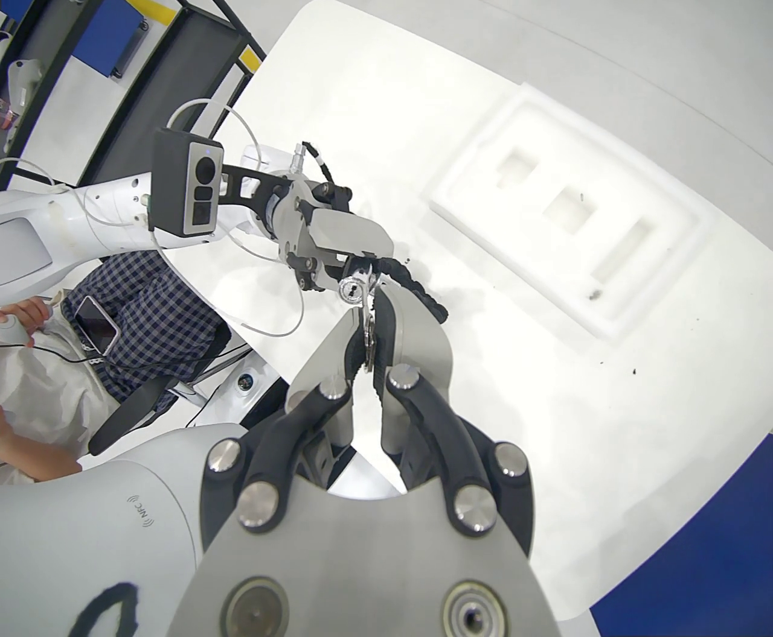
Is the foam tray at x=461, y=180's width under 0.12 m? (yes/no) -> no
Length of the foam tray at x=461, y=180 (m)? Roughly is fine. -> 0.32
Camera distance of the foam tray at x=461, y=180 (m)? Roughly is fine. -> 0.40
